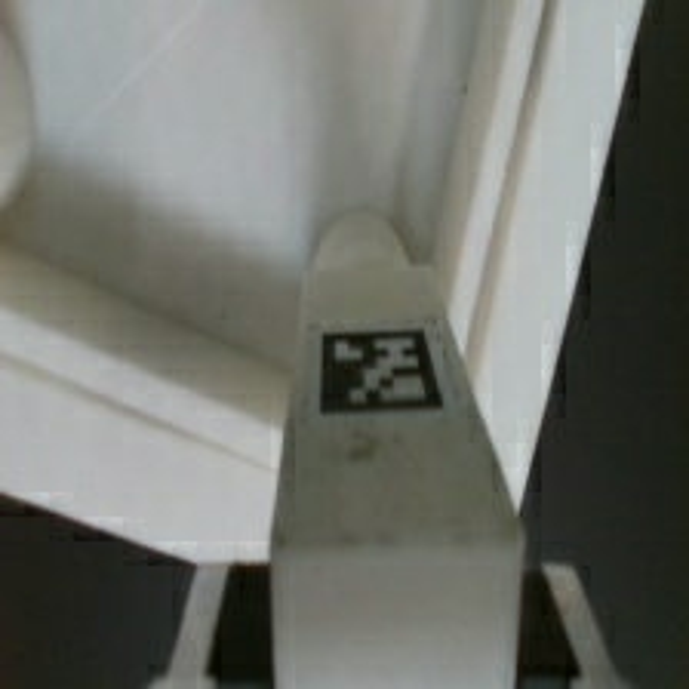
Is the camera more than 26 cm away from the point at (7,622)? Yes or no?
no

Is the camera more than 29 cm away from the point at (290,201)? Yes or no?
no

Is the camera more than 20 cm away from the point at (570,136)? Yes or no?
no

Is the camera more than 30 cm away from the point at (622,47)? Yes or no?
no

